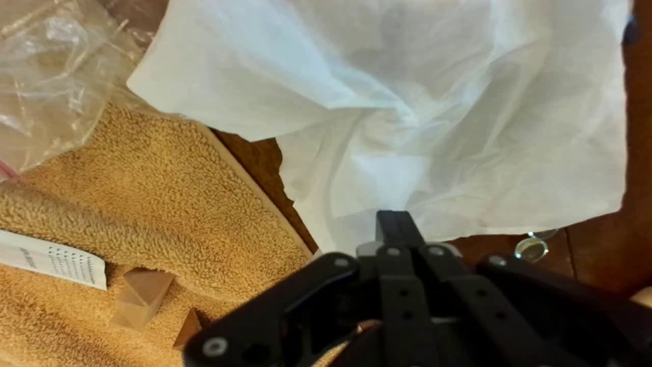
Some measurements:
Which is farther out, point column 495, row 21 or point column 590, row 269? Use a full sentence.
Of point column 495, row 21 and point column 590, row 269, the more distant from the viewpoint is point column 590, row 269.

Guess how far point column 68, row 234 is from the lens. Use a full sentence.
As far as I can tell, point column 68, row 234 is 19.6 cm from the camera.

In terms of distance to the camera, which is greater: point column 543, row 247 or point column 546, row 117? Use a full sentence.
Given point column 543, row 247 and point column 546, row 117, the farther one from the lens is point column 543, row 247.

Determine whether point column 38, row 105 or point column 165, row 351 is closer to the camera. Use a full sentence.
Looking at point column 38, row 105 and point column 165, row 351, the camera sits closer to point column 38, row 105.

